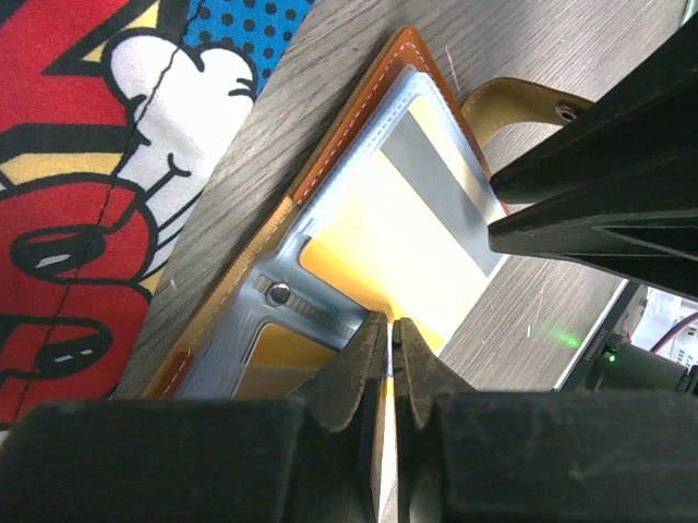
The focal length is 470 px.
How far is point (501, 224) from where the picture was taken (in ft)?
0.479

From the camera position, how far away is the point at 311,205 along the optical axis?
0.381 feet

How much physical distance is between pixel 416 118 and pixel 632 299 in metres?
0.348

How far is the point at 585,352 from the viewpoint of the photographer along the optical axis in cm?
36.4

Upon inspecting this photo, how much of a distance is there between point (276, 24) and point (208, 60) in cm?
1.4

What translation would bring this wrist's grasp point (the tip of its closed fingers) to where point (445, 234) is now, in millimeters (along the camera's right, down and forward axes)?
(19, -27, 0)

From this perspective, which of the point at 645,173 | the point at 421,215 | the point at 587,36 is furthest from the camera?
the point at 587,36

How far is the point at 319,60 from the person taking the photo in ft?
0.376

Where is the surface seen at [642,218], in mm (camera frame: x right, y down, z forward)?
(72, -11, 108)

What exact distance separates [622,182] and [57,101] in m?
0.120

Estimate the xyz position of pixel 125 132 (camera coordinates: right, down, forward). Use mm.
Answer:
(-38, -23, 86)

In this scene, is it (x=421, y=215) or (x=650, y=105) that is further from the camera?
(x=421, y=215)

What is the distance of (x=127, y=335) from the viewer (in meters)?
0.102

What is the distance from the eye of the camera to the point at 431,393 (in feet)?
0.262

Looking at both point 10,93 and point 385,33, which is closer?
point 10,93

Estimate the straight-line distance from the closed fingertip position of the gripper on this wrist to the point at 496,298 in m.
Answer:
0.096

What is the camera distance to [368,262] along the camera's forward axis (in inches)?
5.23

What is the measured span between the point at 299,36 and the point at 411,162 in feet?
0.139

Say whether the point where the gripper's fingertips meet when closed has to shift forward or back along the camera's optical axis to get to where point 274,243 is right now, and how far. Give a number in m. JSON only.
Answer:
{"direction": "back", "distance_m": 0.032}

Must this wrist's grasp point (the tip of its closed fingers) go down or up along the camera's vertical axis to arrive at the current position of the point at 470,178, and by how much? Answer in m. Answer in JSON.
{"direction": "up", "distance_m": 0.045}

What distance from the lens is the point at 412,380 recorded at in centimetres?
8.7

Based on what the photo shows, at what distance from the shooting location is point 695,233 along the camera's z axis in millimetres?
116

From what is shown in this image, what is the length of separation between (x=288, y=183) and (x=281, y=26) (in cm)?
4.0

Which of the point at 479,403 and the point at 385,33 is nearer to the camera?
the point at 479,403

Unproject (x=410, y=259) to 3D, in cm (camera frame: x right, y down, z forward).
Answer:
(1.9, -0.1, 14.3)

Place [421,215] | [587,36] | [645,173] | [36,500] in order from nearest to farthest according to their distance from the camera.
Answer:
[36,500] < [645,173] < [421,215] < [587,36]

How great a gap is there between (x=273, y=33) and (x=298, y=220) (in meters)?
0.043
